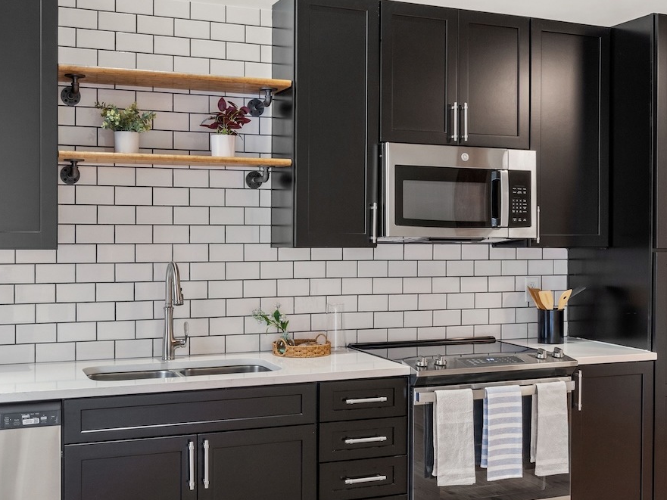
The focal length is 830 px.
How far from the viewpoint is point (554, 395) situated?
3.40 m

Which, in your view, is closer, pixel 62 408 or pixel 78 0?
pixel 62 408

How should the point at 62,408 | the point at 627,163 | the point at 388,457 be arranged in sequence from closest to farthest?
the point at 62,408 → the point at 388,457 → the point at 627,163

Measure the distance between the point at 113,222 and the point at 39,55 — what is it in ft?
2.44

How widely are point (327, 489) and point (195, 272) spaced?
1.05 m

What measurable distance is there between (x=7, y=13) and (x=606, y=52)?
259 cm

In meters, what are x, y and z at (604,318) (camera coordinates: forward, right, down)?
(3.94, 1.26, 0.32)

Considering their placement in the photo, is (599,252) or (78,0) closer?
(78,0)

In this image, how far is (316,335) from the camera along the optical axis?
3734 mm

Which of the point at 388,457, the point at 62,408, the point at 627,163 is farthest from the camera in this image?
the point at 627,163

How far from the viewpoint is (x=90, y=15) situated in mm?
3277

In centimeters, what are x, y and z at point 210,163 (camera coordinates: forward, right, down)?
(321, -48, -33)

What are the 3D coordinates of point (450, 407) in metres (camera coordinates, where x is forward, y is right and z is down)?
(3.23, 0.45, 0.61)

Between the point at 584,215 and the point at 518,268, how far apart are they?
17.6 inches

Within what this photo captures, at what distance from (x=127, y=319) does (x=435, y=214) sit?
1.34 meters

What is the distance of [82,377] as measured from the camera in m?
2.93

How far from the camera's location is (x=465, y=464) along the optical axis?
128 inches

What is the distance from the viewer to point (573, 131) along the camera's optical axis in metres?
3.80

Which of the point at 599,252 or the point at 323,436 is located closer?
the point at 323,436

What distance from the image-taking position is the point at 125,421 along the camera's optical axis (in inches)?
109

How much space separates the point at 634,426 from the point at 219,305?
185 cm

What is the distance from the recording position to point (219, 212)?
138 inches

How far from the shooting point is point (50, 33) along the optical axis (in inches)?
114
